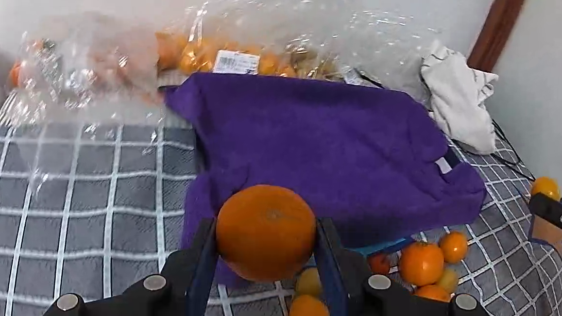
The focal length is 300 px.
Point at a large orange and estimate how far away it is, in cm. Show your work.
Position in the image: (266, 228)
Edges: (216, 233), (315, 233)
Span in the image = 315 - 216 = 99 px
Physical span ~ 3.7 cm
Depth = focal length * physical span / span in the image = 300 * 3.7 / 99 = 11.2 cm
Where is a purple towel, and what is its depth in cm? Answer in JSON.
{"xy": [358, 151], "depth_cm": 34.8}
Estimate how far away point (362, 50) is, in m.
0.46
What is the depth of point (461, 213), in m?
0.29
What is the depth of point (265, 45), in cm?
43.2
